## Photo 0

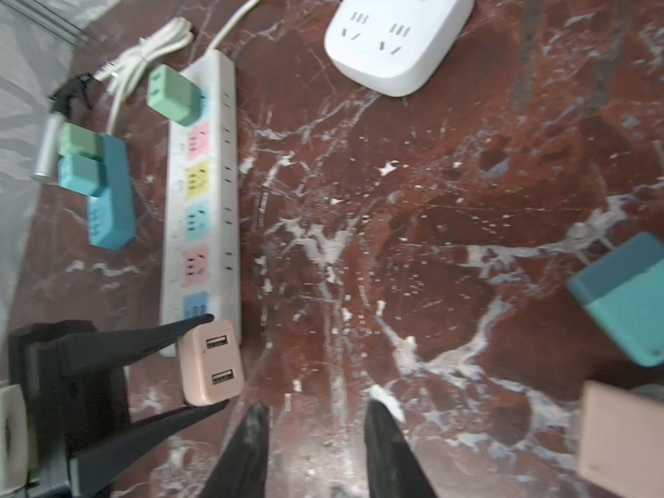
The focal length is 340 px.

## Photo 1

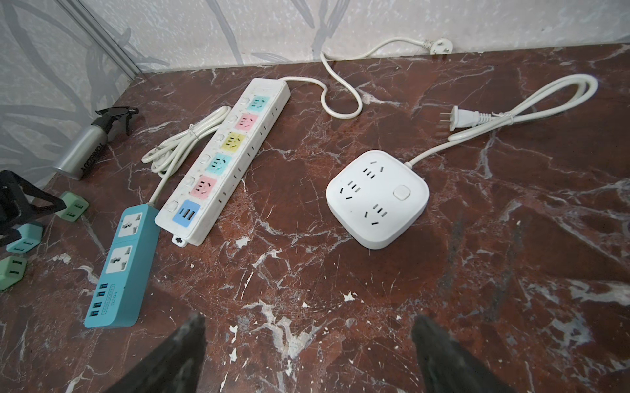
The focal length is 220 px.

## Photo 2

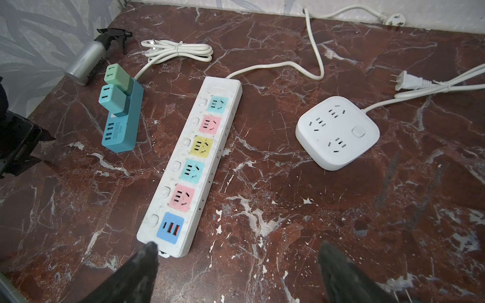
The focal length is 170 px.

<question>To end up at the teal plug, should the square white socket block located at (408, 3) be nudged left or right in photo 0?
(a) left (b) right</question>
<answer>(b)</answer>
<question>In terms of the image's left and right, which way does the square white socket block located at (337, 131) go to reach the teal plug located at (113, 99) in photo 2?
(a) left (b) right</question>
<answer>(a)</answer>
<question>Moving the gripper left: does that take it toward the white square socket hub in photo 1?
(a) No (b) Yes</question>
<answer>(a)</answer>
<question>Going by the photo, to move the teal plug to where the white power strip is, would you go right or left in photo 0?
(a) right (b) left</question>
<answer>(b)</answer>
